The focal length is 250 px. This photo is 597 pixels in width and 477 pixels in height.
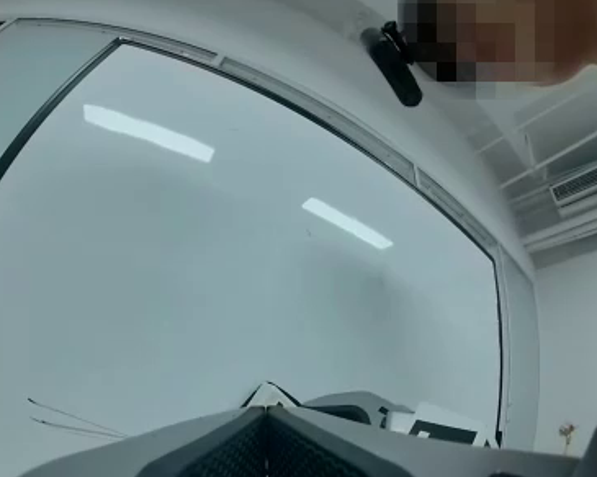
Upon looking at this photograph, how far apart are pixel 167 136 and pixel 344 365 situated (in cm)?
39.0

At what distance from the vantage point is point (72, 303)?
17.3 cm

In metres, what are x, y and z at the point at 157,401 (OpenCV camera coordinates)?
(-0.135, 0.153, 0.179)

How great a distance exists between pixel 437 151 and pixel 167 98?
5.673ft

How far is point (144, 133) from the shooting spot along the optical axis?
283mm

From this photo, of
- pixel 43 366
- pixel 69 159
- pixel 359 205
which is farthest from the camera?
pixel 359 205

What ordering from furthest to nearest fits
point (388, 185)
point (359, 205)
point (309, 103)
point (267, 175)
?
1. point (309, 103)
2. point (388, 185)
3. point (359, 205)
4. point (267, 175)

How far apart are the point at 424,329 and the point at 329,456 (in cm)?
44.5

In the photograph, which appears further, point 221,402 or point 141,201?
point 141,201

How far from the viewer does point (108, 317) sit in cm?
18.7

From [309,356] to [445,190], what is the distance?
149.3cm

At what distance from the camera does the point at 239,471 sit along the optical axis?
0.216ft

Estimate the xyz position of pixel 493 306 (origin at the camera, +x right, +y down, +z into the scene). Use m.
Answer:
(0.611, 0.180, 0.658)

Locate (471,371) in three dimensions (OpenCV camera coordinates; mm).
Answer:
(434, 298, 488)

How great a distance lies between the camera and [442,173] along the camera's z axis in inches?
58.53

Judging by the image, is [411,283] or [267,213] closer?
[267,213]

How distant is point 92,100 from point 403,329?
0.592 meters

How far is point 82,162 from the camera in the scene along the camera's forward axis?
0.228 m

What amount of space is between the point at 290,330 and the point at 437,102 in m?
2.447

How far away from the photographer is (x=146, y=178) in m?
0.262

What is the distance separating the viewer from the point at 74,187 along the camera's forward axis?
214 mm

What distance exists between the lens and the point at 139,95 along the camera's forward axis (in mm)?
301
